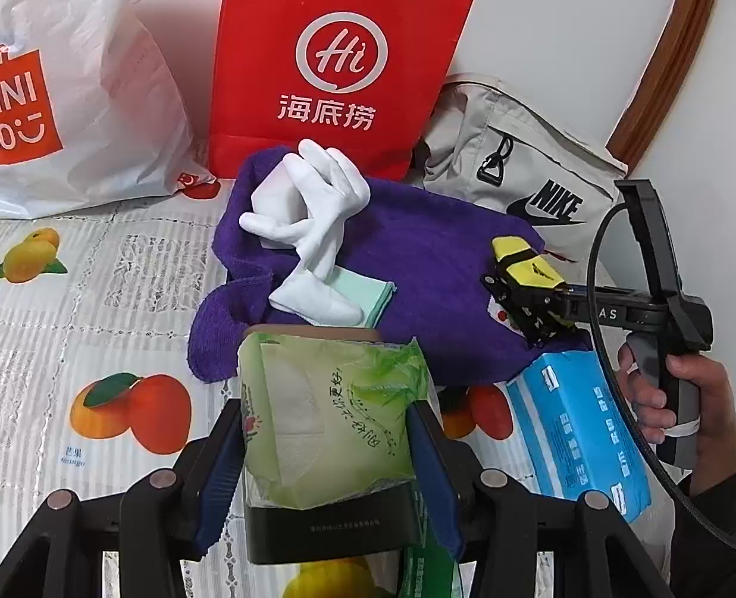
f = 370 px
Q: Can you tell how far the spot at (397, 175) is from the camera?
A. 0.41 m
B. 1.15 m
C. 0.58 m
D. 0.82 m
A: A
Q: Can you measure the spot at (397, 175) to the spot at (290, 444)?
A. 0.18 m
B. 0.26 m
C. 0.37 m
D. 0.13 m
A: C
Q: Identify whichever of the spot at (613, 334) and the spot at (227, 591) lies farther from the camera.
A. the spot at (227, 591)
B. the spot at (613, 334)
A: B
